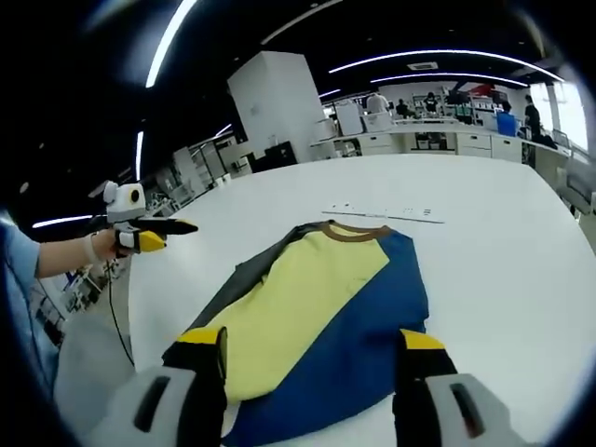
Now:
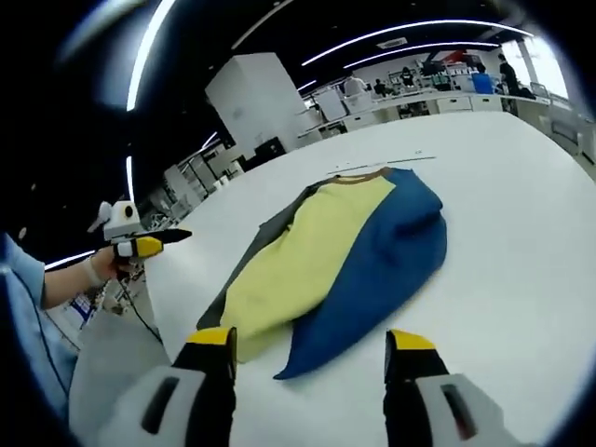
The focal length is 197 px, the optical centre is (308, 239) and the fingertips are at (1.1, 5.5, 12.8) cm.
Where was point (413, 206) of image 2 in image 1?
[398, 305]
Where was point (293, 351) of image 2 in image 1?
[238, 425]
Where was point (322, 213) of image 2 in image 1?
[302, 272]
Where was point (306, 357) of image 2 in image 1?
[250, 435]
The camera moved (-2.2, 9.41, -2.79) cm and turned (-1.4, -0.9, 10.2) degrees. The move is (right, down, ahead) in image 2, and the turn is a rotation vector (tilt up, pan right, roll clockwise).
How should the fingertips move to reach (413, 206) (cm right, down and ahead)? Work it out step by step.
In image 1: (398, 305)
Lens distortion: too large to triangulate
Depth ~ 22.4 cm
Right of the camera ~ 13.5 cm
Down from the camera ~ -4.3 cm
From the fingertips = (right, down, depth) - fingertips = (13.5, -4.3, 22.4) - (1.1, 5.5, 12.8) = (12.4, -9.8, 9.6) cm
Between the fingers? no
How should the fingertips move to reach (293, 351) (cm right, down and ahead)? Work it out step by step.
In image 1: (238, 425)
Lens distortion: too large to triangulate
Depth ~ 15.7 cm
Right of the camera ~ -1.4 cm
Down from the camera ~ 10.1 cm
From the fingertips = (right, down, depth) - fingertips = (-1.4, 10.1, 15.7) - (1.1, 5.5, 12.8) = (-2.5, 4.6, 2.9) cm
Between the fingers? no
